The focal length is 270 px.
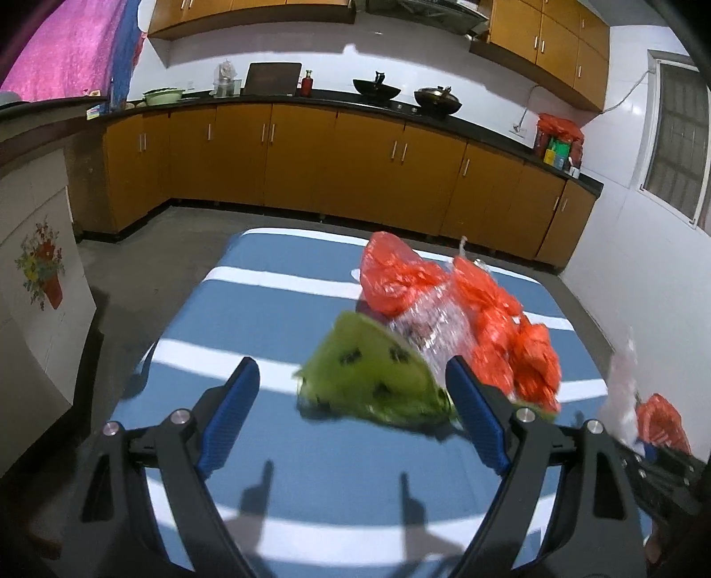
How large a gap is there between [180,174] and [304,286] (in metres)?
1.772

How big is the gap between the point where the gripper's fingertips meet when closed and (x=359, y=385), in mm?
61

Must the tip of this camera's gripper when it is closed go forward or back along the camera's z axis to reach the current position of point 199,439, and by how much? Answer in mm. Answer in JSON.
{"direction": "back", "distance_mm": 71}

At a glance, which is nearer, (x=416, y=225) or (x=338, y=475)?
(x=338, y=475)

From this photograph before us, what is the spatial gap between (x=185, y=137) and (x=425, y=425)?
1928mm

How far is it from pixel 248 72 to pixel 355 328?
2.237 metres

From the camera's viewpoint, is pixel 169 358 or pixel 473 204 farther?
pixel 473 204

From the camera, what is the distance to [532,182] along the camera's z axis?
137.7cm

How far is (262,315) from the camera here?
0.870 ft

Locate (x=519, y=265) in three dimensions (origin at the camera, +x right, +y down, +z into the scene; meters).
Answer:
(1.223, -0.189, 1.746)

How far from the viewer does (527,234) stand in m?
1.593

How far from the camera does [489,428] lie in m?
0.068

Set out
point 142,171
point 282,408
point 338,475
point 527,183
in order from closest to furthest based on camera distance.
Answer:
1. point 338,475
2. point 282,408
3. point 142,171
4. point 527,183

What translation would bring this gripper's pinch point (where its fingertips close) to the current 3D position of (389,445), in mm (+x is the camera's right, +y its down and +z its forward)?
(26, 80, 47)

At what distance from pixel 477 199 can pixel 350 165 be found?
798mm

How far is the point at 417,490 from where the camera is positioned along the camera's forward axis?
0.490ft

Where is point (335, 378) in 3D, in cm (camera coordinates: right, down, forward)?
(-1.3, 5.9, 17.8)

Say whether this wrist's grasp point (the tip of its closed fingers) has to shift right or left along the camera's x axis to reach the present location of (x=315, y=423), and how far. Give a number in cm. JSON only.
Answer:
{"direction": "left", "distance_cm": 2.9}

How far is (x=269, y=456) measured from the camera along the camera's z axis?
15.5 centimetres

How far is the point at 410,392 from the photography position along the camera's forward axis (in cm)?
18.0

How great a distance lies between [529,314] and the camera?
0.352 metres

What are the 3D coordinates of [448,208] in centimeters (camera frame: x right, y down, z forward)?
(57.7, -50.4, 155.6)

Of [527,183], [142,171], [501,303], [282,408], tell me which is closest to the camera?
[282,408]

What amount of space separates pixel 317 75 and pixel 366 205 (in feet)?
3.622

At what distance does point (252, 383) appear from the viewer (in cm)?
9.9

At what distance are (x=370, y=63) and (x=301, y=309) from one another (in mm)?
2023

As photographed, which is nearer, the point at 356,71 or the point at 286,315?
the point at 286,315
